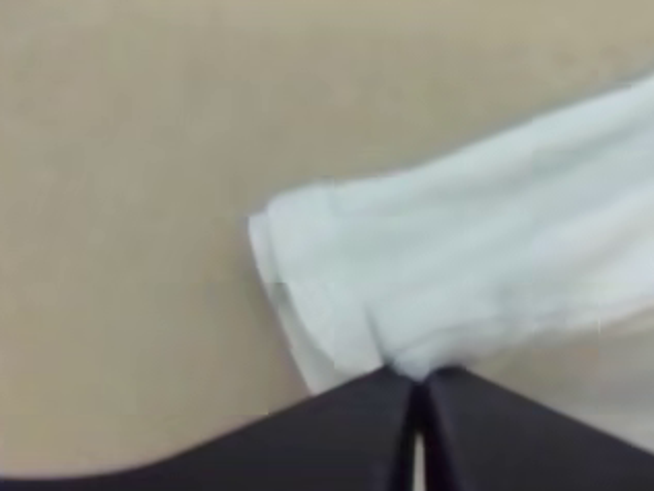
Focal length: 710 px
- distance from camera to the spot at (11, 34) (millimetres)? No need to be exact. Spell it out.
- three hundred sixty-six millimetres
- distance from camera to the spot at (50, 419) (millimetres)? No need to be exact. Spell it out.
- two hundred seventy-seven millimetres
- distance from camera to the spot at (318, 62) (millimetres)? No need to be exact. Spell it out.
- three hundred thirty-one millimetres
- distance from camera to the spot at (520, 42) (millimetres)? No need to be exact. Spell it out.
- three hundred twenty-three millimetres
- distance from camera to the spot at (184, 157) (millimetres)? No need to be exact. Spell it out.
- three hundred eighteen millimetres
